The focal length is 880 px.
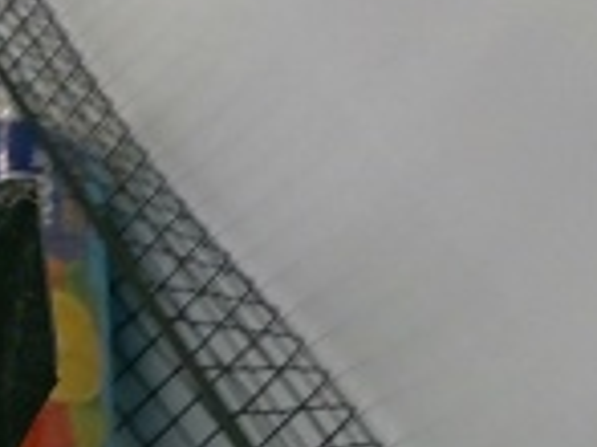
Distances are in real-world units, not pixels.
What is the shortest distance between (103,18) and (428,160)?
144 mm

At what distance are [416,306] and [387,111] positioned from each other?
0.200 ft

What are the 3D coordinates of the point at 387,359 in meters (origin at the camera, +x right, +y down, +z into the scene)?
(0.026, 0.039, 0.259)

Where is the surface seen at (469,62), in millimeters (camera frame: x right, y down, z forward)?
(52, -49, 262)

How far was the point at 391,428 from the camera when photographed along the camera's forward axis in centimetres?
25.6

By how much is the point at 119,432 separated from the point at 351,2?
160 mm

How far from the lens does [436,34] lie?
0.881 feet

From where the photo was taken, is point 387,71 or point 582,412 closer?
point 582,412

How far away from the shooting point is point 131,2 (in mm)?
327

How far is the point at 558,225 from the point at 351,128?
7.2 cm

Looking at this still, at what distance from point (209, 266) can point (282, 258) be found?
0.025 meters

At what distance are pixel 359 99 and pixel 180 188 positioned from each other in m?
0.070

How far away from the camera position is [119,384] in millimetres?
299

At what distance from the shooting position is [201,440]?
0.924ft

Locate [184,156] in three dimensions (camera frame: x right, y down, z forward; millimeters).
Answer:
(-39, -23, 304)

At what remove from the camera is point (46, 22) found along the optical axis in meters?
0.344

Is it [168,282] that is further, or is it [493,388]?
[168,282]

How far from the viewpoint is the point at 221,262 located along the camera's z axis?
0.289m

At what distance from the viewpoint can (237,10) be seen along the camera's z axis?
0.998ft

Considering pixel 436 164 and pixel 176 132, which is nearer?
pixel 436 164

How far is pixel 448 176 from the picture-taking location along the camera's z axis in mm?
259
